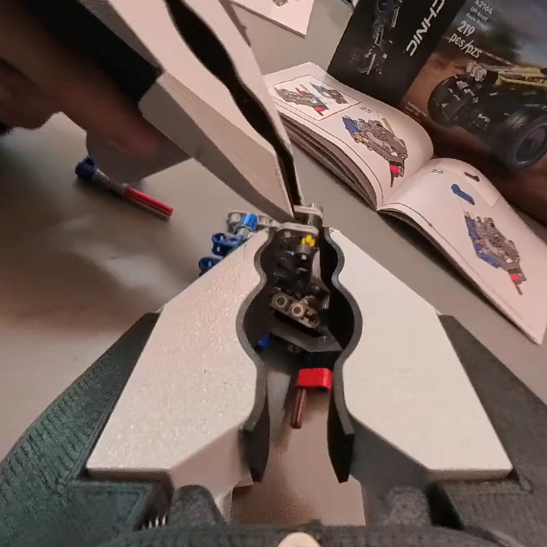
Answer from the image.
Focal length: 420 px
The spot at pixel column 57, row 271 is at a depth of 0.178 m.
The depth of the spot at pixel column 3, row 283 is 0.168 m.
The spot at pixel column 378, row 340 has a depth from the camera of 0.086 m.
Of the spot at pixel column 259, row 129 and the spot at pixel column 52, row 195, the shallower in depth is the spot at pixel column 259, row 129.
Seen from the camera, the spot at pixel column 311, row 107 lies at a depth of 0.297 m.
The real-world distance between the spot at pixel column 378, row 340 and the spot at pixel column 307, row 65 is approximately 0.328 m.
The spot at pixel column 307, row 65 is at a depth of 0.352 m.
